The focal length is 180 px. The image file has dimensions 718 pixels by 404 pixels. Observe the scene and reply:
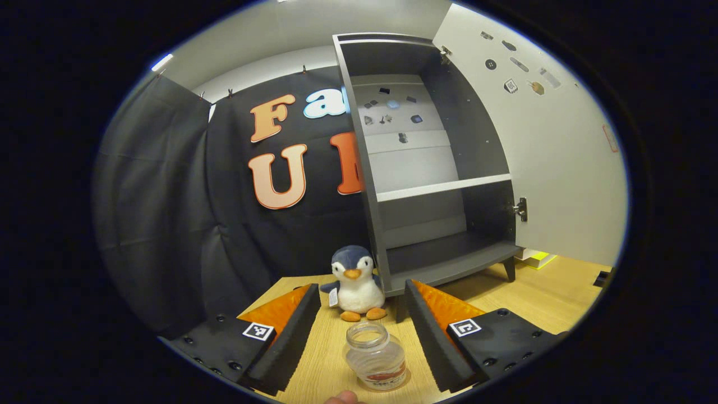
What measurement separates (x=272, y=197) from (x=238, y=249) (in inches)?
12.82

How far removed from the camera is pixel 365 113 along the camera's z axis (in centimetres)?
54.5

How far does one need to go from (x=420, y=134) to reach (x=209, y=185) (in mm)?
937

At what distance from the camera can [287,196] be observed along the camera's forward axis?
698 millimetres

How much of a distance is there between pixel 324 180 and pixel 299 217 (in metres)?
0.203

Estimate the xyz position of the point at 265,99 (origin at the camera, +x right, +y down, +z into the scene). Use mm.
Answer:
(-471, -612, 671)

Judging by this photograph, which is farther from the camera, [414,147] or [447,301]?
[414,147]

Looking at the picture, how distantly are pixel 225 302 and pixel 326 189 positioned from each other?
0.899m

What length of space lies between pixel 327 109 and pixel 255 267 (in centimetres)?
89.2

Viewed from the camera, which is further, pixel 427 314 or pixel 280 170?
pixel 280 170

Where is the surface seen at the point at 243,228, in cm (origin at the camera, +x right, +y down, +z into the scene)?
(-50.2, 11.5, 67.0)

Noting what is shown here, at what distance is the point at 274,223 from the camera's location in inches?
27.14

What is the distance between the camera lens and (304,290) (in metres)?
0.123

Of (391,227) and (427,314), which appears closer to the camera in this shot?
(427,314)

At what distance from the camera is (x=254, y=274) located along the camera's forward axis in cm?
67.6

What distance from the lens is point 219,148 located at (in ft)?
2.063

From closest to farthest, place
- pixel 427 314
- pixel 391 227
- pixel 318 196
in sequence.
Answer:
pixel 427 314 → pixel 391 227 → pixel 318 196

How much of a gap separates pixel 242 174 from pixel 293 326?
790 mm

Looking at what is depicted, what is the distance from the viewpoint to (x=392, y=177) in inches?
21.67

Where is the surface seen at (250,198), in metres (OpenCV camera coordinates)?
(-0.462, -0.030, 0.674)

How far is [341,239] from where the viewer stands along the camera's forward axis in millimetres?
742

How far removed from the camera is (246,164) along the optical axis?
0.666 m

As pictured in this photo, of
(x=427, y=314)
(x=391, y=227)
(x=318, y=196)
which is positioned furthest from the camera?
(x=318, y=196)
